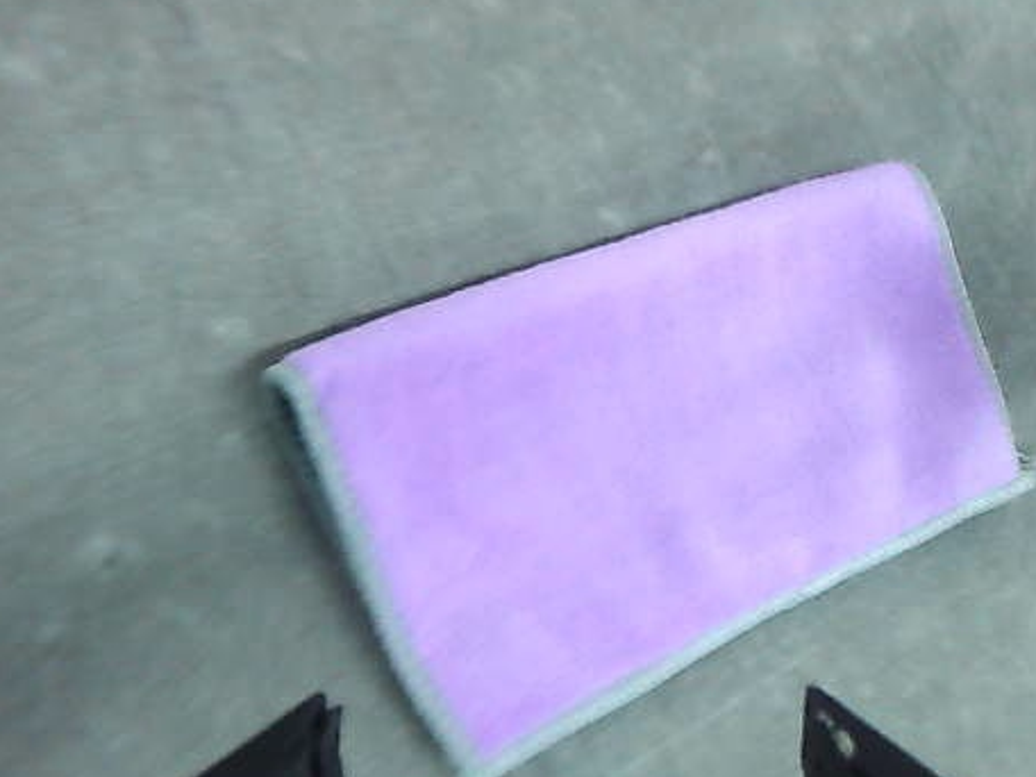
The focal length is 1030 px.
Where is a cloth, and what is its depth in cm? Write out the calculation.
Position in the image: (616, 450)
Endpoints: (584, 250), (747, 625)
Apparent size = √((747 - 584)² + (625 - 250)²) = 409 px
True size ≈ 12.4 cm
Distance = focal length · true size / apparent size = 1030 · 12.4 / 409 = 31.2 cm
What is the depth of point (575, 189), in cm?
33.6
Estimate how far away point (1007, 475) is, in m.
0.368
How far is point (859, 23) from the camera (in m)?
0.403
